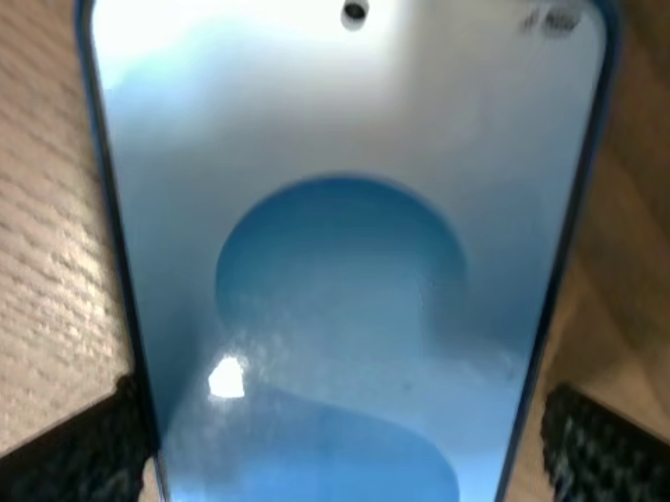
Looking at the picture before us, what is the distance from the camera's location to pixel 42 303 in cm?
8.7

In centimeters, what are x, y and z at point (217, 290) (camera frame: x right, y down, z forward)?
(-2.1, 0.7, 8.2)

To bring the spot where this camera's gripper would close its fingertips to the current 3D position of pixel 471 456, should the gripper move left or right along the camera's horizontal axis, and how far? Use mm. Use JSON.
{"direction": "right", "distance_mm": 28}

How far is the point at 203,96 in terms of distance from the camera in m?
0.070

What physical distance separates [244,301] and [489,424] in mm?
58

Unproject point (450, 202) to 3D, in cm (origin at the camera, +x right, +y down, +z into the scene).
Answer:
(2.0, -0.8, 7.7)

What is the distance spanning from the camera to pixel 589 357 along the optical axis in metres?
0.095

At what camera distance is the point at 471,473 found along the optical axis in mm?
99

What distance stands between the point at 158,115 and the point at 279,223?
0.025m

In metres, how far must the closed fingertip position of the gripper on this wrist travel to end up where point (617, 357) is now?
0.060

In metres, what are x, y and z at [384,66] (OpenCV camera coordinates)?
(0.008, -0.028, 0.069)

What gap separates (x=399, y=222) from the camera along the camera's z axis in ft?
0.255

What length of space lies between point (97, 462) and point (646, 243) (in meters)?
0.108

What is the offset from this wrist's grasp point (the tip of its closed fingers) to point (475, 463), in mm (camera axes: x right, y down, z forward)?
(29, 13, 3)

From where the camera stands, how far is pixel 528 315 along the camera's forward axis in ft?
0.287

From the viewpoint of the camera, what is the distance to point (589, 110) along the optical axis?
7.3 cm

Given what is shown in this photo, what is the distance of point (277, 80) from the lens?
2.73 inches

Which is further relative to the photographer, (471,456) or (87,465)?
(471,456)

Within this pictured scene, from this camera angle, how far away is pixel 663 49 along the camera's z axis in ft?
0.234

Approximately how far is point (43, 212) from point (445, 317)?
0.074 meters

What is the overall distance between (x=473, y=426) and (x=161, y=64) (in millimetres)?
90

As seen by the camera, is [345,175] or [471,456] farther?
[471,456]

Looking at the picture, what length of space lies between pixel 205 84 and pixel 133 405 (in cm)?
6.3
